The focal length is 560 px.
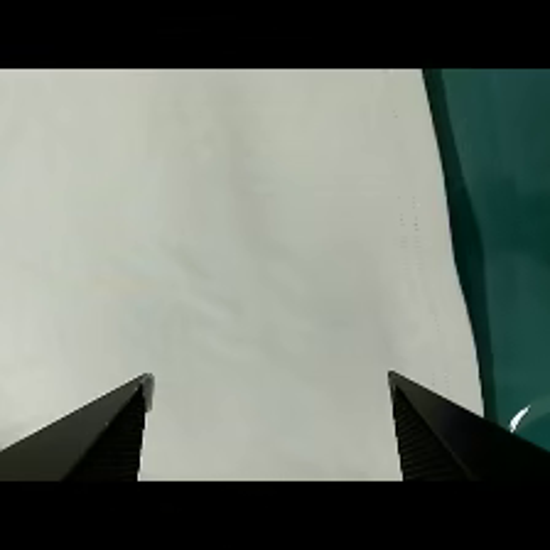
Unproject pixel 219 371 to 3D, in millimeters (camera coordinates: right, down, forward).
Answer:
(-11, 38, 324)

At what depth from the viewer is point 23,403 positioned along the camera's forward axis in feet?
1.424

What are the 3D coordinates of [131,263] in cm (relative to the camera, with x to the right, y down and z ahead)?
(-6.3, -2.5, 33.2)

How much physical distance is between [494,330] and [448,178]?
0.221 ft

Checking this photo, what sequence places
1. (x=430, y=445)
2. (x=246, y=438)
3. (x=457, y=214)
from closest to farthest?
1. (x=430, y=445)
2. (x=457, y=214)
3. (x=246, y=438)

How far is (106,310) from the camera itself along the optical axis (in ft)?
1.166

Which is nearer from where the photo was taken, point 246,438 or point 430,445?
point 430,445

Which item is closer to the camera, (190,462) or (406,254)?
(406,254)

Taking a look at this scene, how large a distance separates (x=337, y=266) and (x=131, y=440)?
147 mm

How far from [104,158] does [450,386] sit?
0.715ft

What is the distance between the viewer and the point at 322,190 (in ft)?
0.844

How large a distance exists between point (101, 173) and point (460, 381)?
0.219 m

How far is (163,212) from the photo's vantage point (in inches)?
12.09

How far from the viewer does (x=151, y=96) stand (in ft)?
0.945

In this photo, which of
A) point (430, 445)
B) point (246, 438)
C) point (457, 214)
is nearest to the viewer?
point (430, 445)

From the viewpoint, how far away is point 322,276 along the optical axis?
27.1 cm

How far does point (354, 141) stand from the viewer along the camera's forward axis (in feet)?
0.798

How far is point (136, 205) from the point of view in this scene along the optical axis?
1.036 ft

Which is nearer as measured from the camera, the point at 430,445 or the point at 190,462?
the point at 430,445

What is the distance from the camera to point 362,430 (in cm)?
28.8

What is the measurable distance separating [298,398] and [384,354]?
5.7 cm

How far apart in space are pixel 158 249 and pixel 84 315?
0.084 m

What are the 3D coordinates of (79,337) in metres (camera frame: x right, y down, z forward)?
(-0.107, 0.022, 0.378)
